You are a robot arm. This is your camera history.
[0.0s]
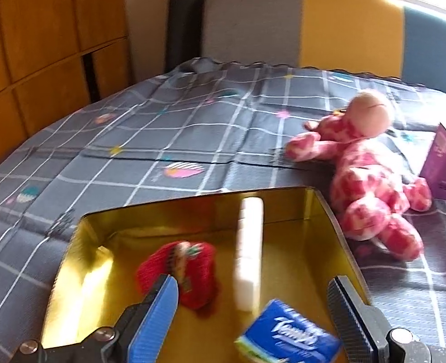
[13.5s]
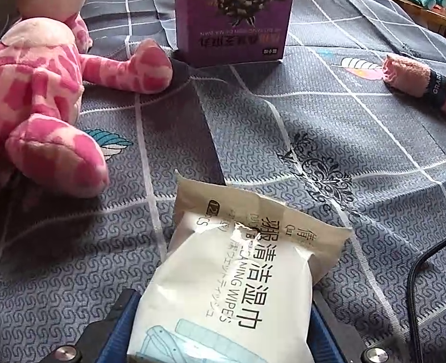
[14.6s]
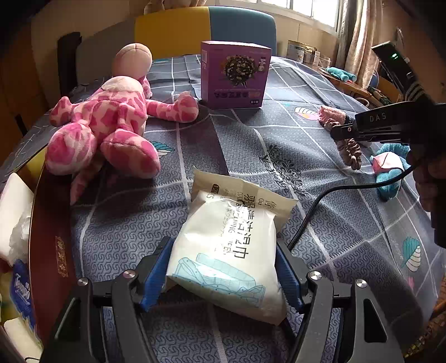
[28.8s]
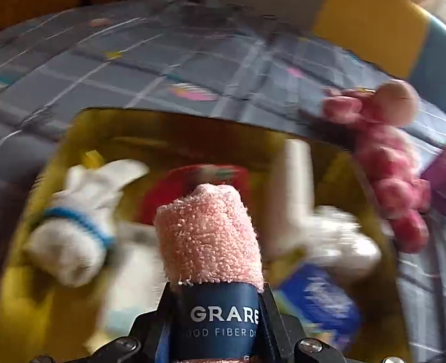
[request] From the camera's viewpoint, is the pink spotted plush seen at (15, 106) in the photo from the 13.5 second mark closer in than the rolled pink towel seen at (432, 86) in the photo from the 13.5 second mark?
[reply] yes
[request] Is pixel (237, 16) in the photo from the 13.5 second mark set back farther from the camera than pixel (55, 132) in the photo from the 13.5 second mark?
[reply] yes
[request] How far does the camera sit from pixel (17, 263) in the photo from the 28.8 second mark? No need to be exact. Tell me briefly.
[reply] Roughly 0.14 m.
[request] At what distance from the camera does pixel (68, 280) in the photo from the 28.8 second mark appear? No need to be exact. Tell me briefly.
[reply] About 0.16 m from the camera.
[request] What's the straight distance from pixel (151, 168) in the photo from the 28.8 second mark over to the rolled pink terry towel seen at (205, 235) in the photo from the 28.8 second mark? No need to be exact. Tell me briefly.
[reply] Roughly 0.18 m in a straight line.
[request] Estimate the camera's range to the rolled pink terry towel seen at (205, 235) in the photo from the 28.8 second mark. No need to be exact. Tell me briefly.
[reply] Roughly 0.10 m.
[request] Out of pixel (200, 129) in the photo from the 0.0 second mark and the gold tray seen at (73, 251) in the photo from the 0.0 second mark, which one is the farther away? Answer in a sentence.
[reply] I'd go with pixel (200, 129) in the photo from the 0.0 second mark.
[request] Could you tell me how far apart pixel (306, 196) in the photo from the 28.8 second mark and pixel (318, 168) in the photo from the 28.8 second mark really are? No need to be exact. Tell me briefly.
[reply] Estimated: 0.10 m.
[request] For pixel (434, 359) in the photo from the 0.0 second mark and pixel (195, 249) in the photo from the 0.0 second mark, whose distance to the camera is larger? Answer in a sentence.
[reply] That's pixel (195, 249) in the photo from the 0.0 second mark.
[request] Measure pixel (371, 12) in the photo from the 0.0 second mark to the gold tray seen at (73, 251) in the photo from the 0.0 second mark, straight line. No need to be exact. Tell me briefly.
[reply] 1.07 m or so.
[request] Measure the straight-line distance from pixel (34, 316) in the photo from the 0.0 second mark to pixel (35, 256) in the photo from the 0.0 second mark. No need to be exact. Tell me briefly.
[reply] Approximately 0.10 m.
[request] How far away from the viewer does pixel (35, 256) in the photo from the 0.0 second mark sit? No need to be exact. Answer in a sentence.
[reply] Its depth is about 0.32 m.
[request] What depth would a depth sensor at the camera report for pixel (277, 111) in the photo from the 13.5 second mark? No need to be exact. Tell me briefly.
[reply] Somewhere near 0.21 m.
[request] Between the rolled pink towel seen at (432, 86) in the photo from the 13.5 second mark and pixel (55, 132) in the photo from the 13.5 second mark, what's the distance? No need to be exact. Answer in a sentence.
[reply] It comes to 0.34 m.
